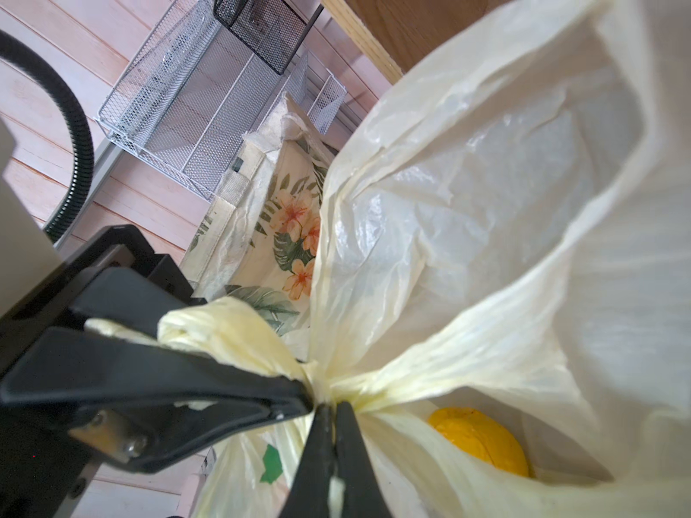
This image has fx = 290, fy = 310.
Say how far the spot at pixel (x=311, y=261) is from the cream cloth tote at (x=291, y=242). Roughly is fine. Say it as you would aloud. three centimetres
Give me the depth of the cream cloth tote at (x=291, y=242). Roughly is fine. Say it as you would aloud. twenty-three centimetres
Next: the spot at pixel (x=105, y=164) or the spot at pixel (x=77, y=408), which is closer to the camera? the spot at pixel (x=77, y=408)
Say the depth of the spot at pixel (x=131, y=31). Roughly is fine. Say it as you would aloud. fifty-one centimetres
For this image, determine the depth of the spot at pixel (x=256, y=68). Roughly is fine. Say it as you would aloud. forty-nine centimetres
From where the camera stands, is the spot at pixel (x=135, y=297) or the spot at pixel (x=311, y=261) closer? the spot at pixel (x=135, y=297)
